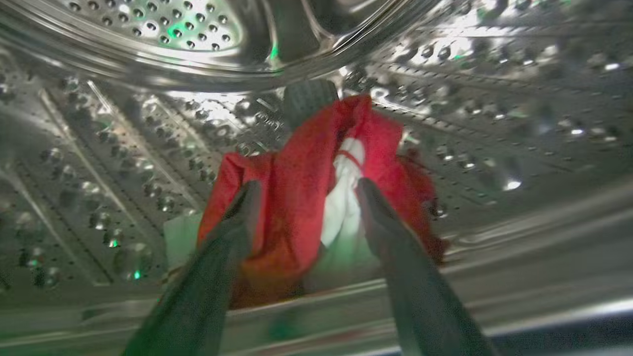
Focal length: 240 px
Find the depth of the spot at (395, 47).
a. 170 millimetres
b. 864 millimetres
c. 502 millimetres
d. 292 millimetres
d

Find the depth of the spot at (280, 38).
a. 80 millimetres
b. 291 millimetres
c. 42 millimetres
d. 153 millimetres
b

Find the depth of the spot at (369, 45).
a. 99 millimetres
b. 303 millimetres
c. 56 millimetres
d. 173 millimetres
b

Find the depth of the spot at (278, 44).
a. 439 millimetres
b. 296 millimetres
b

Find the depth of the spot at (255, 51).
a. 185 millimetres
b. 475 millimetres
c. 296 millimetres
c

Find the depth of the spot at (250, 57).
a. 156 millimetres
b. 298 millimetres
b

